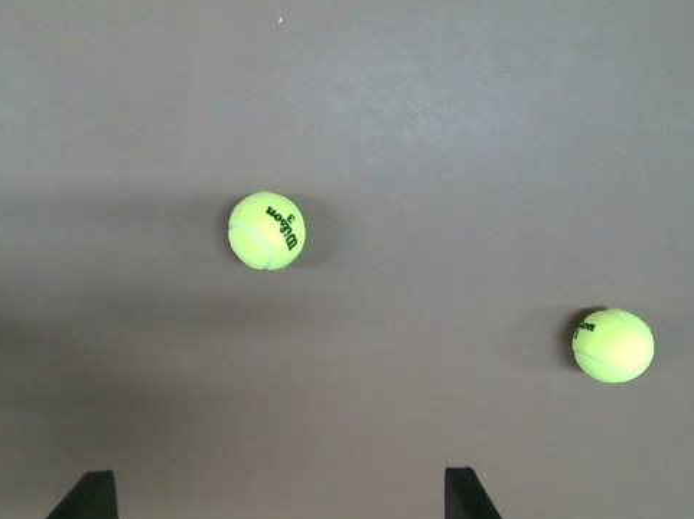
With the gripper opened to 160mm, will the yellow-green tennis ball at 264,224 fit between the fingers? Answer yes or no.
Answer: Yes
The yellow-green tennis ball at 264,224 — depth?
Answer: 0.467m
